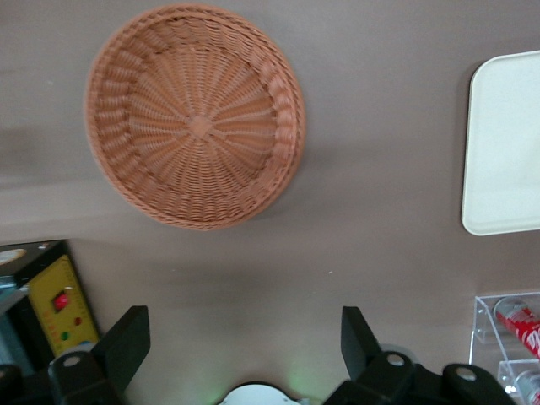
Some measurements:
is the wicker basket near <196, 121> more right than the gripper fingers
no
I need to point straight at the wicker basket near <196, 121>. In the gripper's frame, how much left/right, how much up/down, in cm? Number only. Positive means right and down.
[-9.8, -12.2]
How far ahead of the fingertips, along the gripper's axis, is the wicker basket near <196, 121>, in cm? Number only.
34.4
